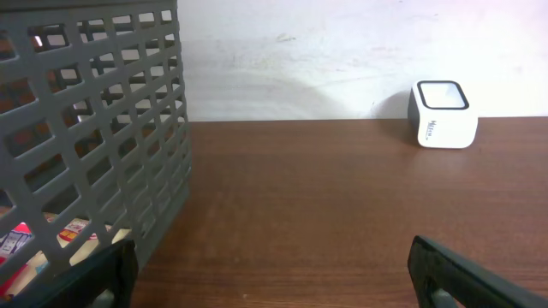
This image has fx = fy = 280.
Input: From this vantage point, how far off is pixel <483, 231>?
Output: About 319 mm
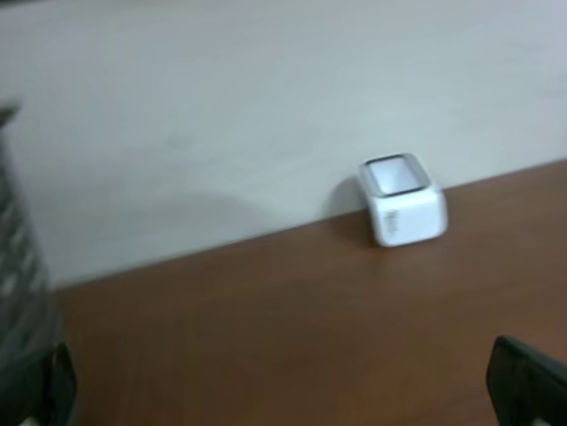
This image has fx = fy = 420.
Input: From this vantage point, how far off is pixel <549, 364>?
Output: About 77 mm
